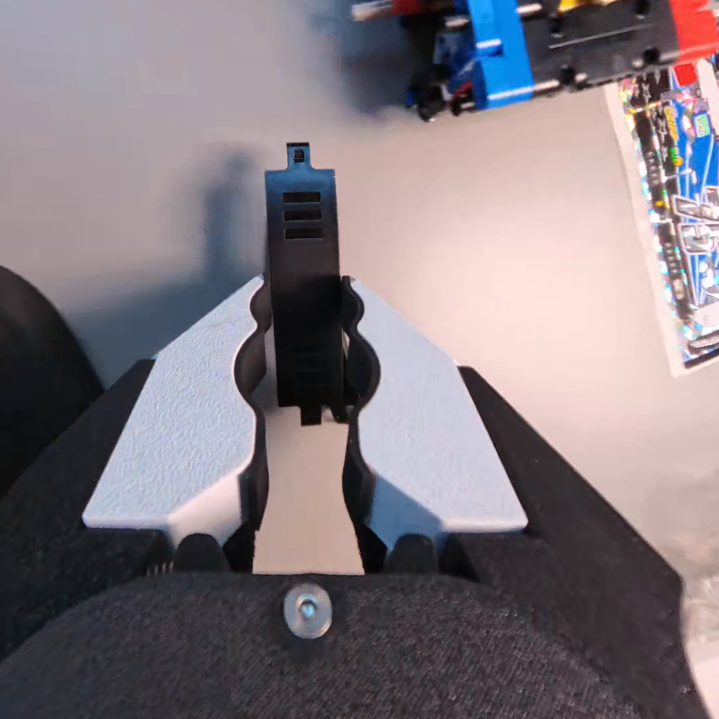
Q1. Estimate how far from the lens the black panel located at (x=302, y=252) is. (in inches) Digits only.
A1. 5.4

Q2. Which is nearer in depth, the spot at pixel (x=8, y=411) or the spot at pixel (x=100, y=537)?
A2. spot at pixel (x=100, y=537)

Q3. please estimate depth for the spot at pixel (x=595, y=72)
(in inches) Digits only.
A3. 5.4

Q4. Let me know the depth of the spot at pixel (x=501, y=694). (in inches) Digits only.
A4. 1.9

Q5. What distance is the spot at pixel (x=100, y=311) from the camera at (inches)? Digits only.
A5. 5.8

